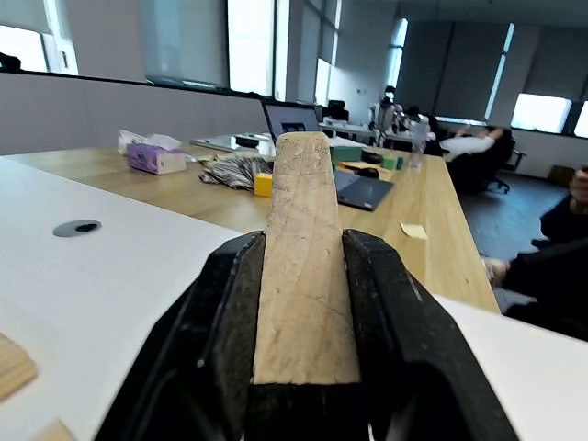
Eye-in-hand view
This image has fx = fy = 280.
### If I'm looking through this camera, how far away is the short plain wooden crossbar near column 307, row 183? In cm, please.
I'd say 12.6 centimetres.

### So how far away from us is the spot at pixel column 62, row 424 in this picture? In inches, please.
The depth is 7.5 inches.

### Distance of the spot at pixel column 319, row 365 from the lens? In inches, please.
Around 2.8 inches.

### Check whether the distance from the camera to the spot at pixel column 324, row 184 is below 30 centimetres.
yes

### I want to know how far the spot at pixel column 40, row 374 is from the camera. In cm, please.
Maybe 22.2 centimetres.

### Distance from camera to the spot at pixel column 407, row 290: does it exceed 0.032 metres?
yes

